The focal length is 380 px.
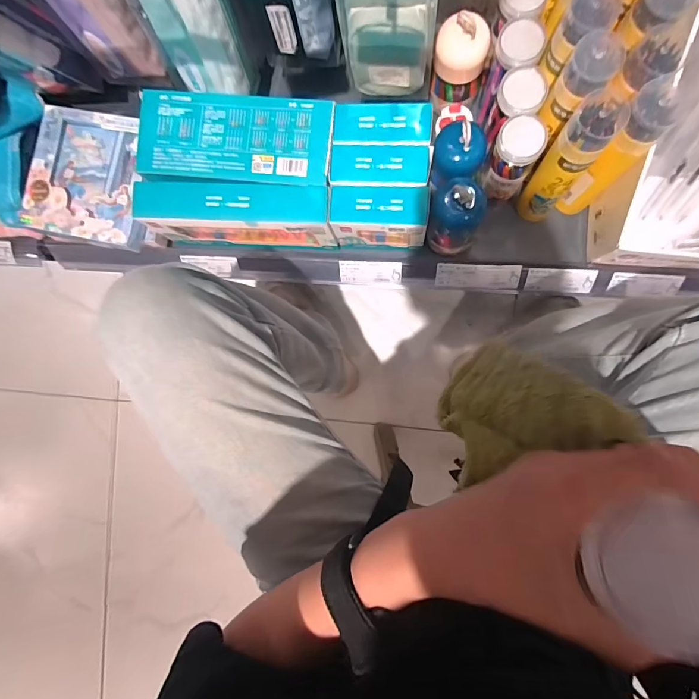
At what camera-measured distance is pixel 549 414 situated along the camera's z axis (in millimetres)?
212

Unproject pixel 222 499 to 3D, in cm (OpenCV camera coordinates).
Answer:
(-10.9, 13.0, 32.9)

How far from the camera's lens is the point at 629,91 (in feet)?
1.273

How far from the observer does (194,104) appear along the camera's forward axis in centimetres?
53.3

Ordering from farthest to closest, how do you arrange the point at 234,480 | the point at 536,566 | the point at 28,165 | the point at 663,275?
the point at 28,165 → the point at 663,275 → the point at 234,480 → the point at 536,566

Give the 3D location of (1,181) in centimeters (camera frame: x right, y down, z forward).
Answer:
(-51.1, -24.5, 59.5)

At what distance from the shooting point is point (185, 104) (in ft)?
1.753

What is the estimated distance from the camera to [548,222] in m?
0.548

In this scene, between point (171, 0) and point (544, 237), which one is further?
point (544, 237)

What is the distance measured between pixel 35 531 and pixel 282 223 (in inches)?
36.10

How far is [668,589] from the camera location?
0.430ft

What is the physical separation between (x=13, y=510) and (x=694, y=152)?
1.317 meters

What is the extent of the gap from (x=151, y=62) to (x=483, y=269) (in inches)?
21.46

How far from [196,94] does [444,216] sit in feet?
1.232

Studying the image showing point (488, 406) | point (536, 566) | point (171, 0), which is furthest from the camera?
point (171, 0)

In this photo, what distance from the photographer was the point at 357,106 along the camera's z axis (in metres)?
0.491

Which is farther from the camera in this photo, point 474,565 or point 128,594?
point 128,594

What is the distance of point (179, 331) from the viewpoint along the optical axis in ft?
1.017

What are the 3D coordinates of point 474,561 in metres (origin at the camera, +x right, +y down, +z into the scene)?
(0.057, 0.097, 0.169)

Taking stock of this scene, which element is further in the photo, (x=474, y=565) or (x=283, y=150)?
(x=283, y=150)

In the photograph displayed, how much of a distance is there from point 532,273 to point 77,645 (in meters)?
1.330

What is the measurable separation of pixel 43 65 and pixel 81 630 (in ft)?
3.884

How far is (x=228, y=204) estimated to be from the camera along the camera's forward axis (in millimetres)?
501
